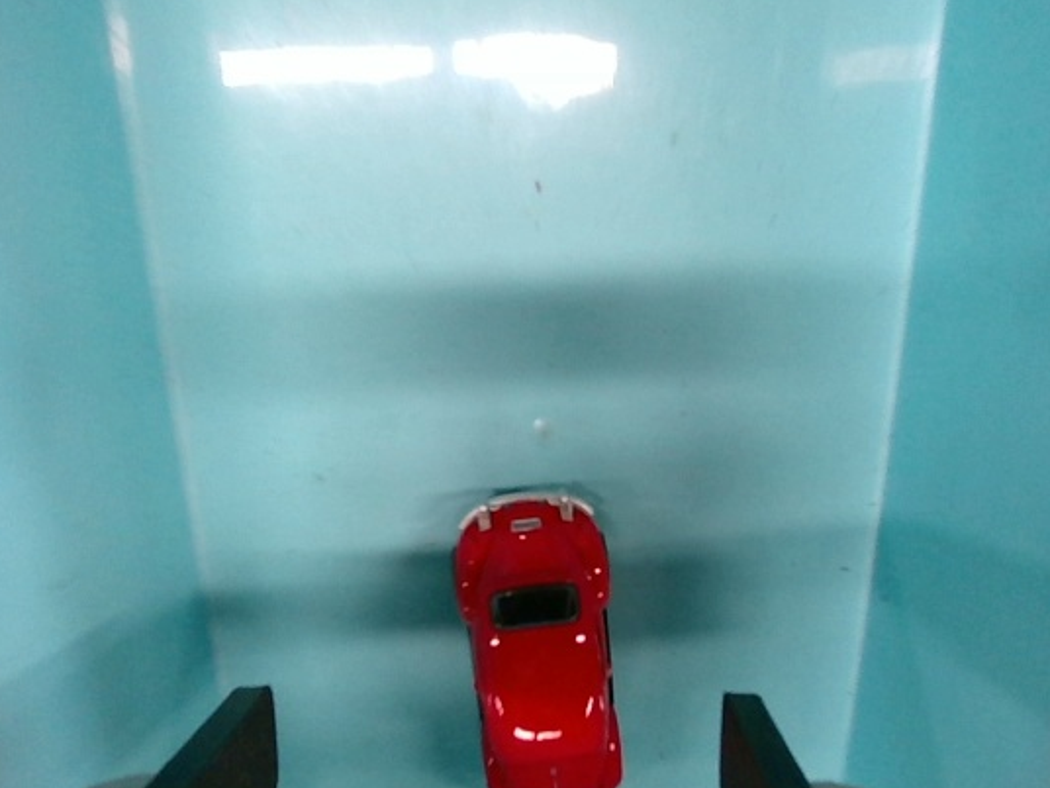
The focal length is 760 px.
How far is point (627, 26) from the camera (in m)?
0.202
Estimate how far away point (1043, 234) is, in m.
0.176
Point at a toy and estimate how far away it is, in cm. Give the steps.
Location: (541, 671)
Opposite edges: (473, 655), (608, 646)
Span in the image = √((608 − 473)² + (655 − 646)²) = 135 px
Physical span ≈ 3.8 cm
Distance from the camera = focal length × physical span ÷ span in the image = 760 × 3.8 ÷ 135 = 21.4 cm
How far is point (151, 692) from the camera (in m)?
0.214
